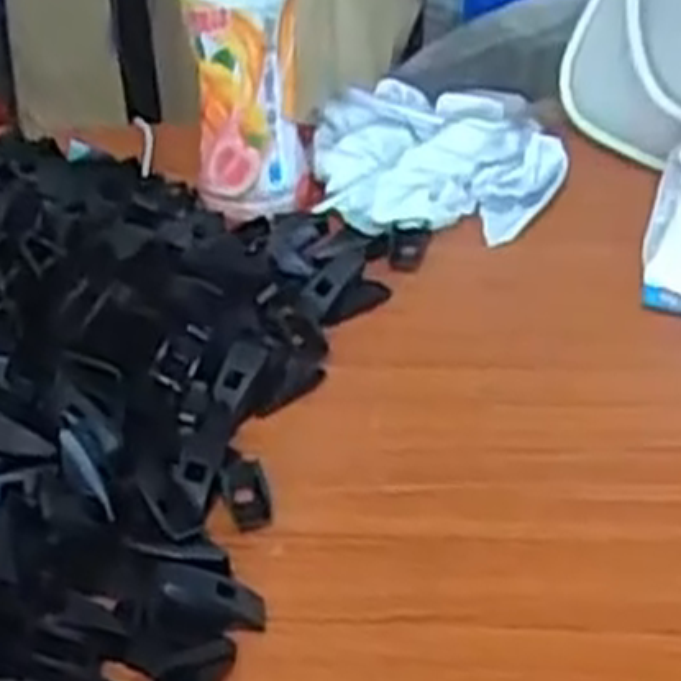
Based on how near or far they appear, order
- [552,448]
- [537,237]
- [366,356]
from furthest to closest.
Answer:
[537,237] > [366,356] > [552,448]

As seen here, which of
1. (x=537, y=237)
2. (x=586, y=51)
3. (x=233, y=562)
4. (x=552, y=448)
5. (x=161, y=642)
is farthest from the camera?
(x=586, y=51)

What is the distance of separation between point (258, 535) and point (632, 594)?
0.475 feet

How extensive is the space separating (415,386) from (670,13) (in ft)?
0.815

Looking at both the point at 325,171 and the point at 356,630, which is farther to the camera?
the point at 325,171

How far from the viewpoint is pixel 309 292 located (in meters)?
0.637

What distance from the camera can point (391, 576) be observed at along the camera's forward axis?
487mm

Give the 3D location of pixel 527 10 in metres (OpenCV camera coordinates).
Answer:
(0.144, -0.255, 1.045)

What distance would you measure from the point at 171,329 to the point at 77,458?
0.340ft

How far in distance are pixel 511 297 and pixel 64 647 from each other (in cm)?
29.6

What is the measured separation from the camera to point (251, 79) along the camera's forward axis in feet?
2.271

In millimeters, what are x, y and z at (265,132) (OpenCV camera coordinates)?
(-41, -110, 702)

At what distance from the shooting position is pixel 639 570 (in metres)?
0.489

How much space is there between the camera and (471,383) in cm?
59.0

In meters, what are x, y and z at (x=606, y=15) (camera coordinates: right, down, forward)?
(0.149, -0.181, 0.758)

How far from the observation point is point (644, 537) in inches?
19.79

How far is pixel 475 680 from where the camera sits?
44.6cm

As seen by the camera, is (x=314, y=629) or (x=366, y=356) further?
(x=366, y=356)

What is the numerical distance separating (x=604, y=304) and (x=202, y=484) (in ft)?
0.755

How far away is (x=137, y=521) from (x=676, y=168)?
31.0 centimetres

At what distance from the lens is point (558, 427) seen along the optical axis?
56.3 cm

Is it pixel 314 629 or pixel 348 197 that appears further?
pixel 348 197

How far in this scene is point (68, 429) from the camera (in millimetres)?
511
